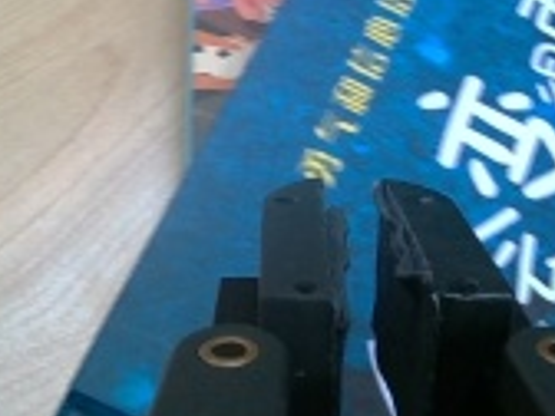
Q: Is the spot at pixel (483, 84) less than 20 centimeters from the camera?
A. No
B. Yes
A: B
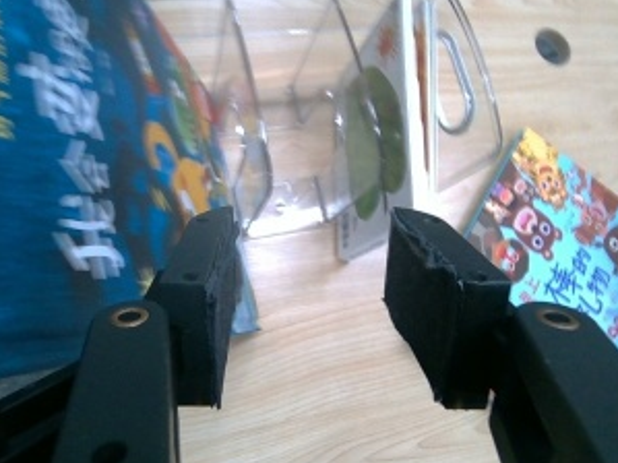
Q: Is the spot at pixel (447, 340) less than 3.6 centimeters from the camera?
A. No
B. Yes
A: A
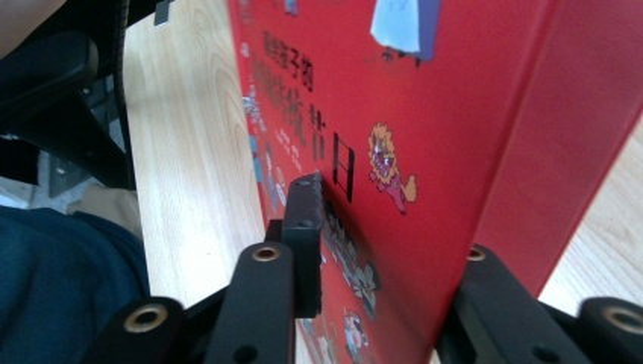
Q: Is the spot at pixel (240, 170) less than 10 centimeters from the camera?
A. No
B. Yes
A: A
